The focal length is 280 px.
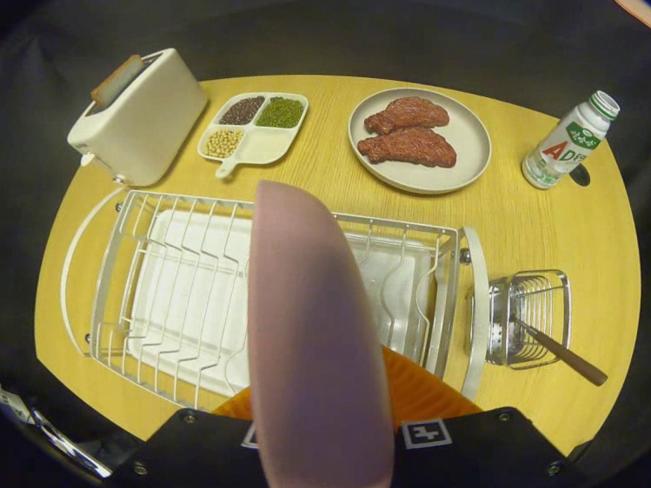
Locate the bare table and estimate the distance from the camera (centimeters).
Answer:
(549,211), 30.6 centimeters

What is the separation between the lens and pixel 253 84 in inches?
17.70

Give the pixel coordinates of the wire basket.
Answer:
(532, 310)

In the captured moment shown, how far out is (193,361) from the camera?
0.949 feet

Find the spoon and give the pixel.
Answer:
(562,354)

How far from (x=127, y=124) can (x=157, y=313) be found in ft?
0.94

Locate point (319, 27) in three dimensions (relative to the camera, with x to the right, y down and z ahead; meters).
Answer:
(-0.022, -0.427, 0.351)

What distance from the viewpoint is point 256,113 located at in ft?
1.29

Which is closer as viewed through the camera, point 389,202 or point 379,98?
point 389,202

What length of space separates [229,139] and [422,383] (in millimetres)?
421

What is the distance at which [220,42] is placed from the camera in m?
0.39

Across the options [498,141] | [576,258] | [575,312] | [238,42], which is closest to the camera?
[575,312]

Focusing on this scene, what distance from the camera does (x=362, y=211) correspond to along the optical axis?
333 mm

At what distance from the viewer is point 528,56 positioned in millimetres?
284

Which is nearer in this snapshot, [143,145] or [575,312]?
[575,312]

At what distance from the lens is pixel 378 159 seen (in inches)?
13.53

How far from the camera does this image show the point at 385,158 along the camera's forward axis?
1.138ft

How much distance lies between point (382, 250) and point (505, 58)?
453mm

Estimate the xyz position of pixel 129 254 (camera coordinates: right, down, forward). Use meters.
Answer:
(-0.296, 0.020, 0.354)

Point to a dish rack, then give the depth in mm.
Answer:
(202, 297), 318 mm

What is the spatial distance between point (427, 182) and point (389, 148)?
73 millimetres
